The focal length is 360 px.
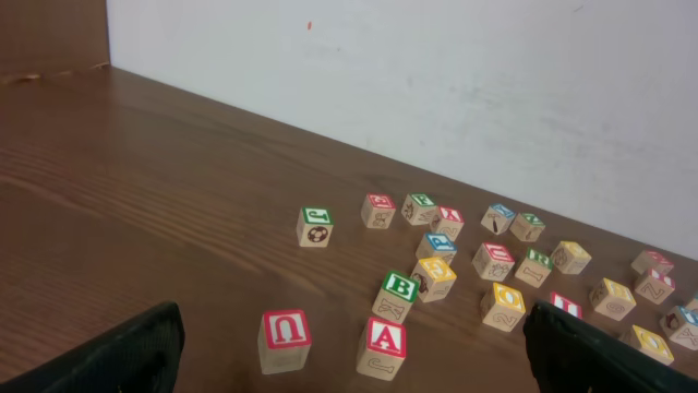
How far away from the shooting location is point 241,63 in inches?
23.79

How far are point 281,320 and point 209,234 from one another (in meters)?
0.142

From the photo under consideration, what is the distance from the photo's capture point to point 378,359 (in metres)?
0.258

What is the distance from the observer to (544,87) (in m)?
0.532

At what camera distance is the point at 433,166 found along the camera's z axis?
62.4 cm

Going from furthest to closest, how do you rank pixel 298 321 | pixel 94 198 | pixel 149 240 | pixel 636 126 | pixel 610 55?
pixel 636 126 → pixel 610 55 → pixel 94 198 → pixel 149 240 → pixel 298 321

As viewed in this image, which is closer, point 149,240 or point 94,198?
point 149,240

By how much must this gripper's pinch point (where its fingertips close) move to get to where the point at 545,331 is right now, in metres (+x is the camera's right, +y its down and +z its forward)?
(0.047, -0.002, -0.012)

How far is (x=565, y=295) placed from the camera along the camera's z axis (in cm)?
42.1

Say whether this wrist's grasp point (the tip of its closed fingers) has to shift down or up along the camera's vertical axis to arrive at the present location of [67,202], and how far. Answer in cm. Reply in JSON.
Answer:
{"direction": "up", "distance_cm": 2.8}

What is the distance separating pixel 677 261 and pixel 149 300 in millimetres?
769

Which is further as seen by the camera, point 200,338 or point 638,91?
point 638,91

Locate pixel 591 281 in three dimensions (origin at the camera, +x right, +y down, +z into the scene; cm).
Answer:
(31.7, 11.1, 46.3)

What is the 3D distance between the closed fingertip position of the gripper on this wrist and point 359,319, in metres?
0.229

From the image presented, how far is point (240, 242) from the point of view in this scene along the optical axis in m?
0.352

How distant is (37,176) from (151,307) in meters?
0.212

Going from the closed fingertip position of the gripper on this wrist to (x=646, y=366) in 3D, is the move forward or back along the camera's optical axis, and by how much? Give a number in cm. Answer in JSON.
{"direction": "back", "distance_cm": 3.3}

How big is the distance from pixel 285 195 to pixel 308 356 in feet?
0.712

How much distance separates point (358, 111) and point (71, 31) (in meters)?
0.474

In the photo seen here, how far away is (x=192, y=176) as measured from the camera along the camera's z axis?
1.393 ft

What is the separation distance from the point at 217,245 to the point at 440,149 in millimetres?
408

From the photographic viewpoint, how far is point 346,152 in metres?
0.601

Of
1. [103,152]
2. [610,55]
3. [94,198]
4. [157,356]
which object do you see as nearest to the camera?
[157,356]

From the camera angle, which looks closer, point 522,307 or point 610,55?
point 522,307

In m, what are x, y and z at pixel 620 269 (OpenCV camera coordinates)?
(0.392, 0.105, 0.512)

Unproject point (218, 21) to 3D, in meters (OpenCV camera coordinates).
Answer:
(-0.219, -0.289, 0.579)

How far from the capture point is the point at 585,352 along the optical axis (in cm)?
6.9
